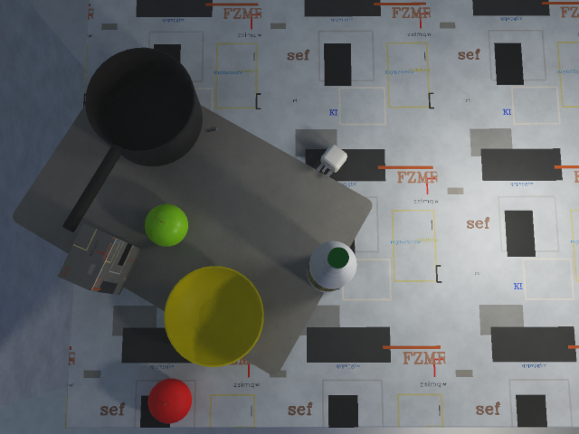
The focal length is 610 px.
Comparing the pot at [139, 115] with the box at [99, 261], the object at greater depth is the pot.
The distance separating the box at [99, 261] and the pot at [139, 115] is roughly 0.350 m.
Depth comparison of the surface at [142, 55] and the surface at [74, 45]: the farther is the surface at [74, 45].
